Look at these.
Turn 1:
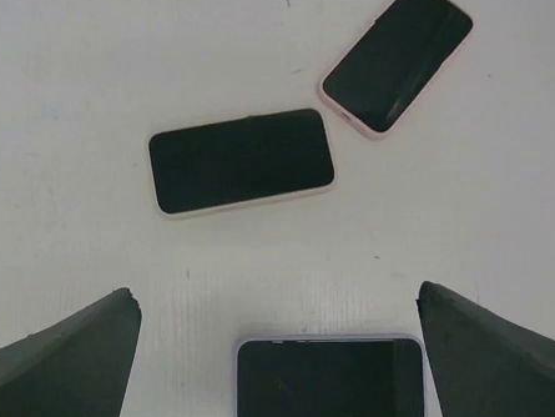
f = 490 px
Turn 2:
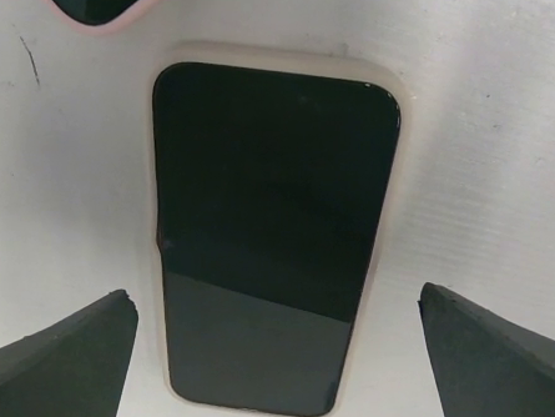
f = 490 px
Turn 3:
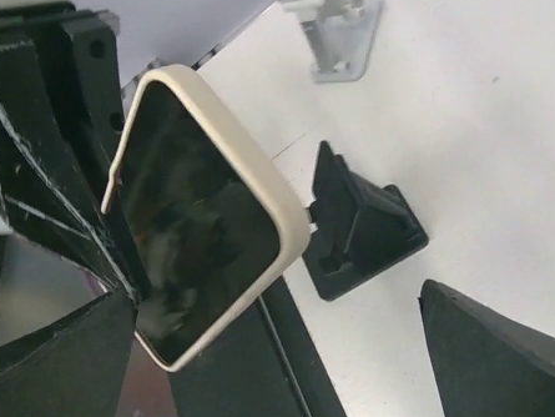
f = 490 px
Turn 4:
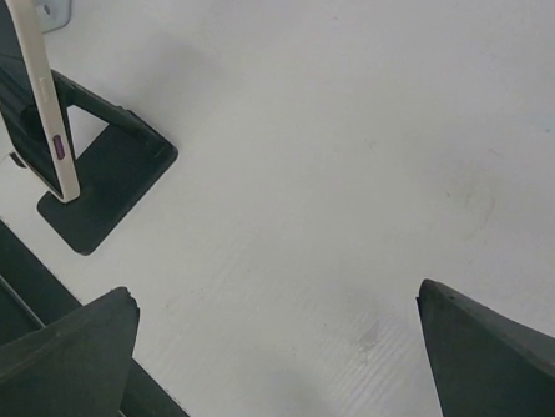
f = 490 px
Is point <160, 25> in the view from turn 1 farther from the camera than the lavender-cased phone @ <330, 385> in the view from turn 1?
Yes.
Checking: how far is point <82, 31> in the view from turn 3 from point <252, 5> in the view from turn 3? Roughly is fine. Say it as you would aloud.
Fifty-seven centimetres.
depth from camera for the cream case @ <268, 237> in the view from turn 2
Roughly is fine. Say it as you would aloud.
Seventeen centimetres.
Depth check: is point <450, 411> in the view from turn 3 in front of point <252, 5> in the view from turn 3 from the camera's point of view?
Yes.
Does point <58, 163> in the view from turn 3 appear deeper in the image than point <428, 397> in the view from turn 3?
No.
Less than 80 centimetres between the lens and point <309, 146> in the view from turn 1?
Yes.
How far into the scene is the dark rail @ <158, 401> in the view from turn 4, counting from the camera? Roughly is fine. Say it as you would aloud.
Thirty-three centimetres.
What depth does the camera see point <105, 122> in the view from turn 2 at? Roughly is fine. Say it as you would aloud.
Sixteen centimetres.
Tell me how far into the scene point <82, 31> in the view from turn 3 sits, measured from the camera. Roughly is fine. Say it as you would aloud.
Twenty centimetres.
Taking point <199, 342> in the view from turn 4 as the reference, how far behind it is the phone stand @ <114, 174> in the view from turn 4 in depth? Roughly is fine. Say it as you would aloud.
Six centimetres.
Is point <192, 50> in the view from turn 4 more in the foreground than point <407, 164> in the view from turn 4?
No.
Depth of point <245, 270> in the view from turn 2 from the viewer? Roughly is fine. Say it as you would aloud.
Eighteen centimetres.
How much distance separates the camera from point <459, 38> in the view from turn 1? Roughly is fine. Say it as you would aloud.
Forty-four centimetres.
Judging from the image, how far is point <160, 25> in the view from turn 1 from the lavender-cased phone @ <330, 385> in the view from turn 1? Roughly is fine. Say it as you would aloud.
Thirty-three centimetres.
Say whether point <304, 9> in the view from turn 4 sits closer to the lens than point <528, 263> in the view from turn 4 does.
No.
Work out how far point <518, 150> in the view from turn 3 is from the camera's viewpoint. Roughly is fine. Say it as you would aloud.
Forty-two centimetres.
